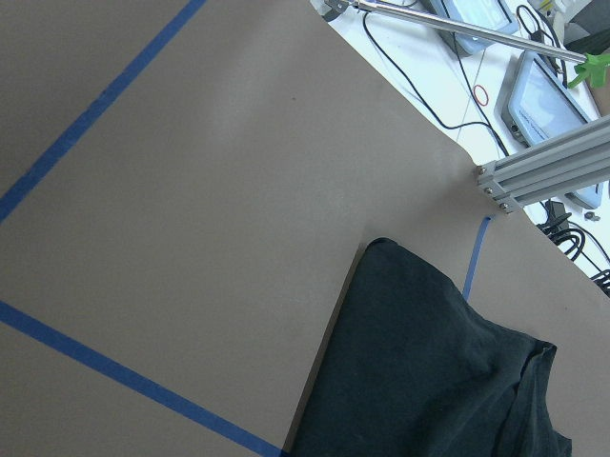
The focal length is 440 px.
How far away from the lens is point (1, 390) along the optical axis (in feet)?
0.84

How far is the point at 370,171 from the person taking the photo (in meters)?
0.46

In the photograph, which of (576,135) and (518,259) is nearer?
(576,135)

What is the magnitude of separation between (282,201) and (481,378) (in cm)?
29.0

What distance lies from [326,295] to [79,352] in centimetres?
19.9

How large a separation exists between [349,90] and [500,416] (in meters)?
0.39

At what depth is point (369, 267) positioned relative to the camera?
428 millimetres

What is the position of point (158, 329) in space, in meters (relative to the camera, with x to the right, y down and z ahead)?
(-0.103, 0.070, 0.311)

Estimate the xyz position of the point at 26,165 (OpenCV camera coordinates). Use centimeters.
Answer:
(-18.5, -4.4, 29.2)

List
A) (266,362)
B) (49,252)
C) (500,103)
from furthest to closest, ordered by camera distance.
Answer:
(500,103) → (266,362) → (49,252)

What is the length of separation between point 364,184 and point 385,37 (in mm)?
363

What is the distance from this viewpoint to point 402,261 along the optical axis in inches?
17.76

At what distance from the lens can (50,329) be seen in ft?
0.91

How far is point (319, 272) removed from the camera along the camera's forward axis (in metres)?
0.40

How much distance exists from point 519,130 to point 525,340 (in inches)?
17.55

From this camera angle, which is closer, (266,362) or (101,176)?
(101,176)

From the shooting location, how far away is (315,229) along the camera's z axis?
40.6 cm

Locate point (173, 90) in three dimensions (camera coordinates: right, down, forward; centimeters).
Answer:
(-10.8, -11.5, 36.3)

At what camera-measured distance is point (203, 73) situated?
0.38 metres

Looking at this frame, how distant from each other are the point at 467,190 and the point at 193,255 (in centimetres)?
35.6

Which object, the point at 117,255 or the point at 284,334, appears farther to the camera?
the point at 284,334

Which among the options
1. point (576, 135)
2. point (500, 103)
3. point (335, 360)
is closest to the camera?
point (335, 360)

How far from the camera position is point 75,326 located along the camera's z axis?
28.5 cm
